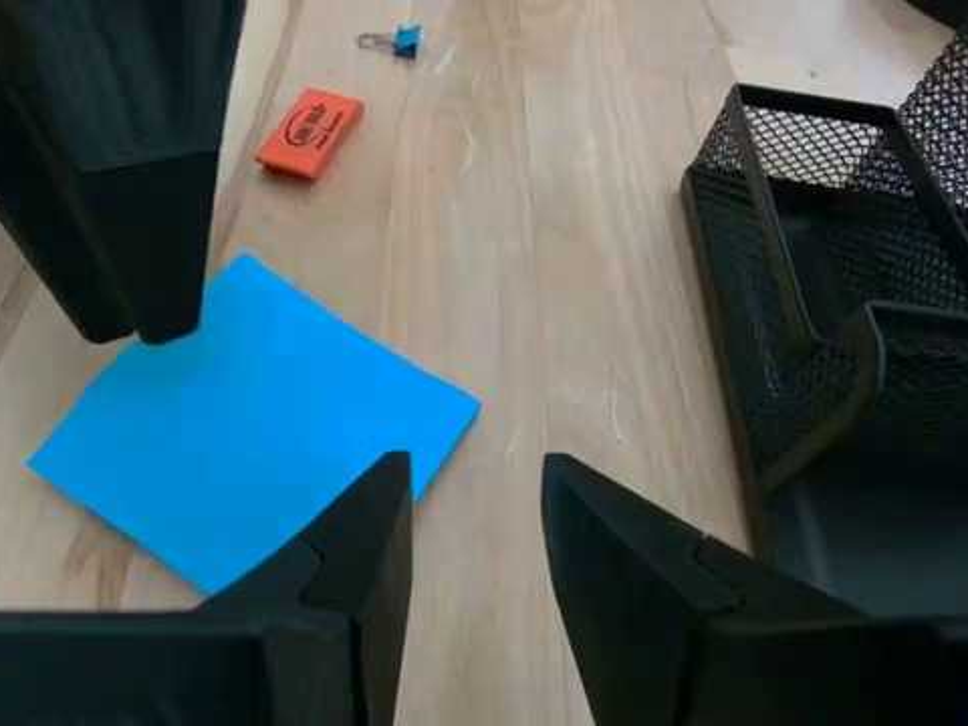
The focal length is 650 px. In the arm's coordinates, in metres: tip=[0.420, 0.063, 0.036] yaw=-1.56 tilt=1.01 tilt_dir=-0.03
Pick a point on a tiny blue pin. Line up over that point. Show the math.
Tiny blue pin: at (400, 41)
Spot straight below the gripper: (444, 569)
Gap right in the image ≈ -0.014 m
Gap up in the image ≈ 0.208 m
Image right, in the arm's axes = (cos(yaw), sin(yaw)) = (cos(-1.56), sin(-1.56)) = (0.011, -1.000)
Image up, in the arm's axes = (-sin(yaw), cos(yaw)) = (1.000, 0.011)
Move = gap right × image right + gap up × image up = -0.014 × (0.011, -1.000) + 0.208 × (1.000, 0.011) = (0.208, 0.016) m
Target = tip + move = (0.420, 0.063) + (0.208, 0.016) = (0.628, 0.079) m
Distance to move = √(0.208² + 0.016²) = 0.209 m
Already lined up (within 0.02 m)? 0.209 ≥ 0.02, so no
